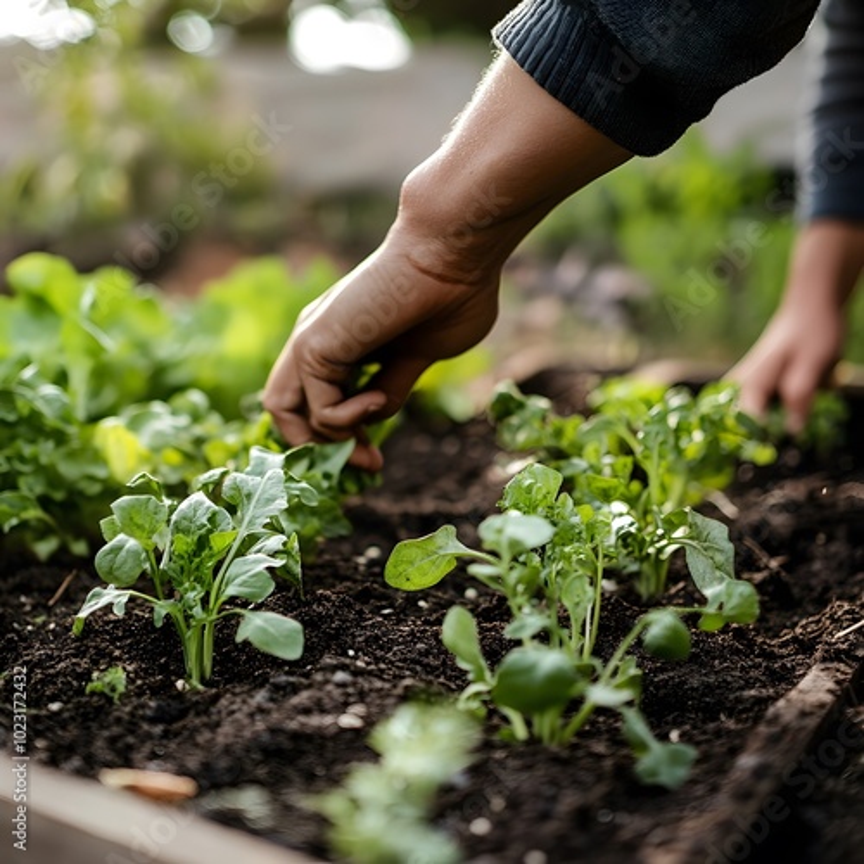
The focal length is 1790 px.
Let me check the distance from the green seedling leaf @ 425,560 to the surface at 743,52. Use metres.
0.256 metres
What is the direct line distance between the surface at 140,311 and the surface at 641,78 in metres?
0.462 metres
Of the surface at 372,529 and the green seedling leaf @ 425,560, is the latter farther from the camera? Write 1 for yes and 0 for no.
0
